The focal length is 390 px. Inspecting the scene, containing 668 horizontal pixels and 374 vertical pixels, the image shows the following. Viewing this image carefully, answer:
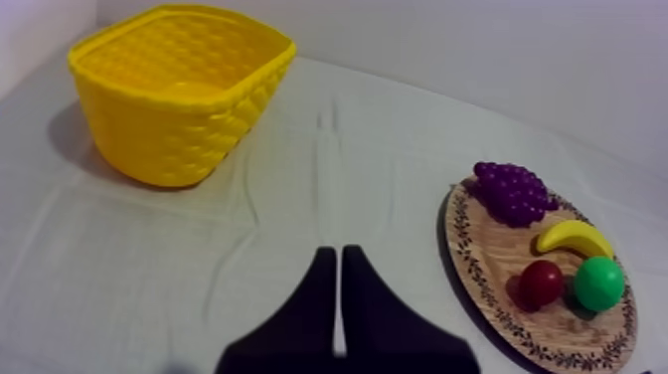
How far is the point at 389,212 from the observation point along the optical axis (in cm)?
42.1

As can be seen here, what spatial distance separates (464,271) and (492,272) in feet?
0.15

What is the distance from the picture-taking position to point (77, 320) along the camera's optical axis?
0.23 m

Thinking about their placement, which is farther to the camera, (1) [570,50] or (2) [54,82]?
(1) [570,50]

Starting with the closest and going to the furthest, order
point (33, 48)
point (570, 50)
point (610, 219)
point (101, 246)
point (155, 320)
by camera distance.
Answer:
point (155, 320), point (101, 246), point (33, 48), point (610, 219), point (570, 50)

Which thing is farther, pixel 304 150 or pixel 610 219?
pixel 610 219

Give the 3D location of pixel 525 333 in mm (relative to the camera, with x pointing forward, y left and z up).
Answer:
(328, -190, -143)

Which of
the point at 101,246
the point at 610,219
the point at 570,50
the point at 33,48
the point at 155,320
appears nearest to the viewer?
the point at 155,320

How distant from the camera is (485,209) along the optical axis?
1.516 feet

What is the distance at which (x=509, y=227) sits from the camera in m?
0.46

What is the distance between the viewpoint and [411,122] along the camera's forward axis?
1.914ft

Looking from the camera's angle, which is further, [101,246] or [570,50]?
[570,50]

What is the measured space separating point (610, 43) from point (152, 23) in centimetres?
84.6

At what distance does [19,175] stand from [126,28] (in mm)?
200

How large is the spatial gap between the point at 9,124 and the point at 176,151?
28.0 cm

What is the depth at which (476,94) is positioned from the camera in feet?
2.32

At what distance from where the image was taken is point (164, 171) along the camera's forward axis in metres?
0.33

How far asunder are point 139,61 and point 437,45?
0.50m

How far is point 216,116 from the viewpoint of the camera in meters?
0.30

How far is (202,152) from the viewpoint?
32.6 cm

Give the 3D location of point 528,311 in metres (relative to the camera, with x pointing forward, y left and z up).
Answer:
(0.360, -0.209, -0.131)

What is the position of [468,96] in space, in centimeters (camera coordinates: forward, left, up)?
(71.1, -26.7, 18.3)

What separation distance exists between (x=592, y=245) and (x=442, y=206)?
0.23m
